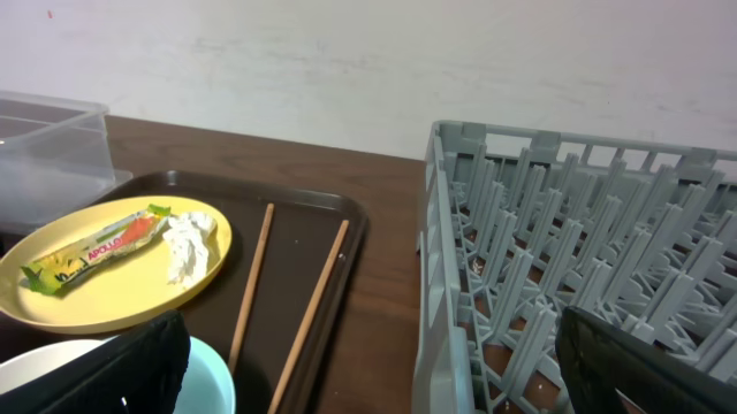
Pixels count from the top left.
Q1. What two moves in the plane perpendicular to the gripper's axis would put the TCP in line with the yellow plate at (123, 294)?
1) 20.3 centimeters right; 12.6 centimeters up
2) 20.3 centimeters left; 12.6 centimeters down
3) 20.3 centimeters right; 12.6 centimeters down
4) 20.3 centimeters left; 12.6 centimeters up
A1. 2)

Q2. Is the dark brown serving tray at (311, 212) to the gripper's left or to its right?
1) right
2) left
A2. 2)

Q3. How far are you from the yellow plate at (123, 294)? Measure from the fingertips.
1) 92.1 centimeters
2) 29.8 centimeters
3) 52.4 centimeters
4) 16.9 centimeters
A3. 2)

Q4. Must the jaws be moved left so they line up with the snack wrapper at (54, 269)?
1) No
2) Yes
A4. 2)

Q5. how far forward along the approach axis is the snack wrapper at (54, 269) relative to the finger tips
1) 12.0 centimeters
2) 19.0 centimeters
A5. 2)

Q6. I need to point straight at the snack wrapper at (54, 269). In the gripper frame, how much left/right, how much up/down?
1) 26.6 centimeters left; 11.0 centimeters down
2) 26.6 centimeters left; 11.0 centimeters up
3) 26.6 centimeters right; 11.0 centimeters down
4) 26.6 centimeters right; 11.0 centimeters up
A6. 1)

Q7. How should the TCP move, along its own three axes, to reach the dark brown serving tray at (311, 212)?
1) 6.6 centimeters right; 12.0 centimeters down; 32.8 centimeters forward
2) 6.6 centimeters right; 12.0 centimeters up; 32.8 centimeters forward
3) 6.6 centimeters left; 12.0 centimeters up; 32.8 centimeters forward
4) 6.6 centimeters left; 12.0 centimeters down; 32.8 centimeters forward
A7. 4)

